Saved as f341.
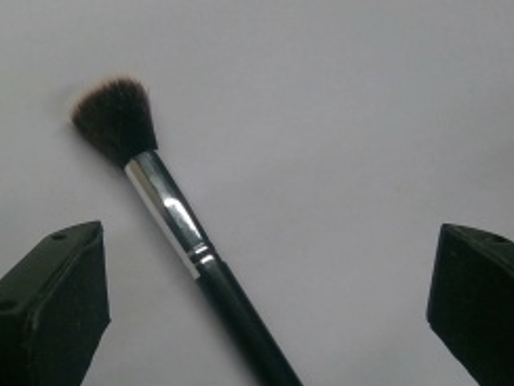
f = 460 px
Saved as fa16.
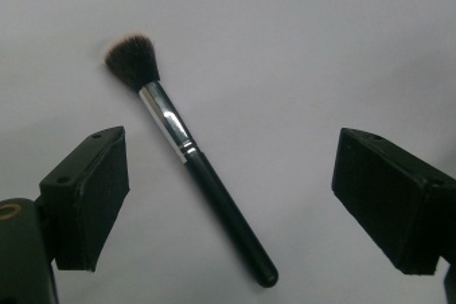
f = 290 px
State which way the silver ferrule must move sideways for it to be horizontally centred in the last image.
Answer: right
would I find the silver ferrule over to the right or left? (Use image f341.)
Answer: left
